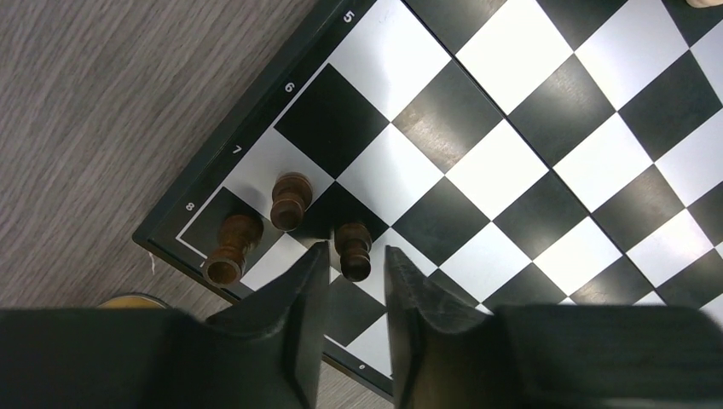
<question>If I drew a straight line from the point at 44,110 to the point at 535,30, how long would it be?
Options: 19 centimeters | 9 centimeters</question>
<answer>19 centimeters</answer>
<question>How far from the camera would you say the point at 44,110 is?
Options: 27 centimeters | 15 centimeters</question>
<answer>15 centimeters</answer>
<question>Find the depth of the point at 316,222.
Options: 25 centimeters | 16 centimeters | 10 centimeters</question>
<answer>16 centimeters</answer>
<question>Are the camera and the point at 261,135 separated by more than 28 centimeters?
Options: Yes | No</question>
<answer>No</answer>
<question>Estimate the distance between the camera and the point at 535,30.
Options: 13 centimeters | 28 centimeters | 59 centimeters</question>
<answer>13 centimeters</answer>
<question>Which is more close to camera, the point at 48,269 or the point at 581,43?
Options: the point at 581,43 | the point at 48,269</question>
<answer>the point at 581,43</answer>
